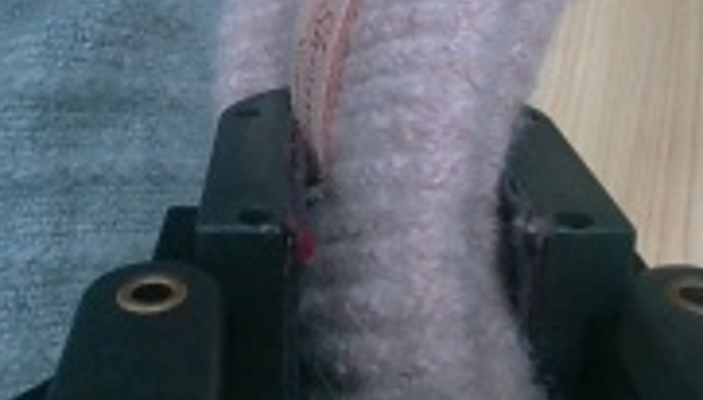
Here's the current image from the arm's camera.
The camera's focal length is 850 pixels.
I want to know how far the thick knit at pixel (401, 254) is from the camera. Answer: about 0.088 m
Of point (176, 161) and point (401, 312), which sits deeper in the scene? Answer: point (176, 161)
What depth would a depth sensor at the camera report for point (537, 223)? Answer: about 0.078 m
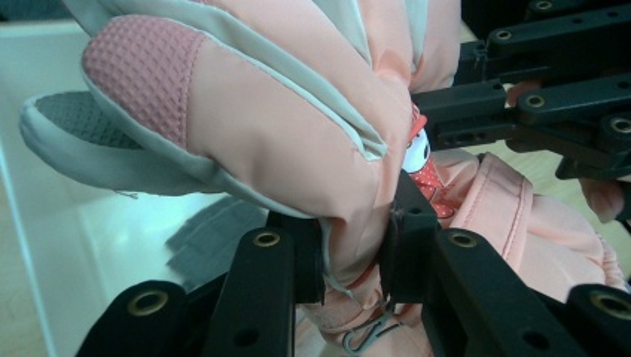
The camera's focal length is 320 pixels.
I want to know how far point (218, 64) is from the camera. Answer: about 0.069 m
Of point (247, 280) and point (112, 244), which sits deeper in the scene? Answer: point (112, 244)
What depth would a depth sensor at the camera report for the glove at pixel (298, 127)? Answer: about 0.075 m
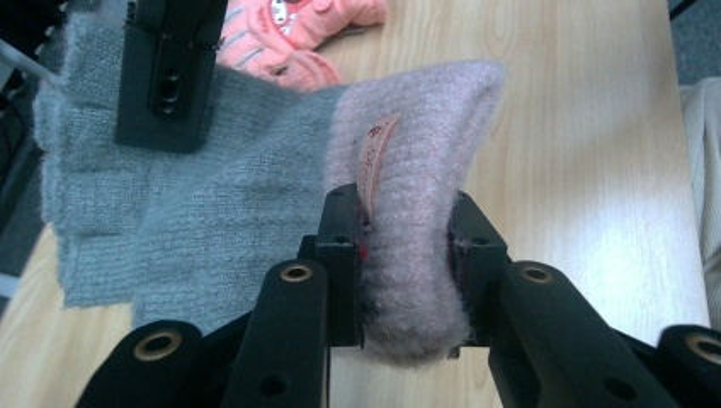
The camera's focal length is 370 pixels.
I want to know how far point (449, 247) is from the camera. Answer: about 0.086 m
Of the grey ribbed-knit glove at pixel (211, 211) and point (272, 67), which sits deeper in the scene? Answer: point (272, 67)
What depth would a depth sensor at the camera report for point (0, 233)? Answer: about 1.372 m
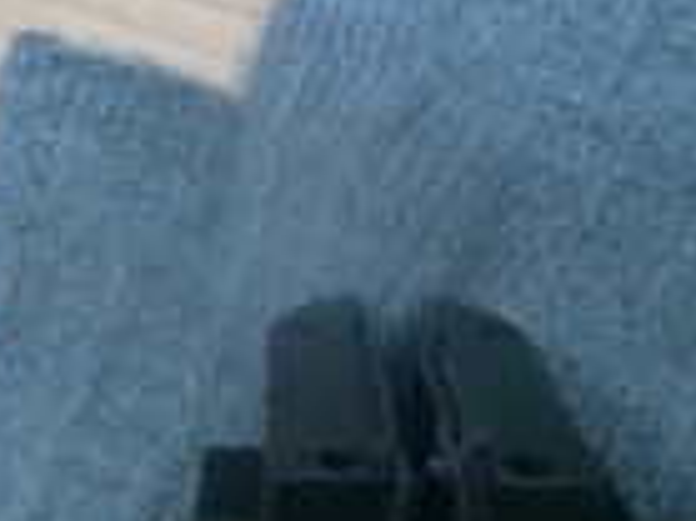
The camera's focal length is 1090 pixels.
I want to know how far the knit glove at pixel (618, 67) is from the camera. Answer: about 0.109 m
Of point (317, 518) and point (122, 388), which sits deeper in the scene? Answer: point (122, 388)
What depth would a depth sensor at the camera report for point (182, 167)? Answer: about 0.111 m
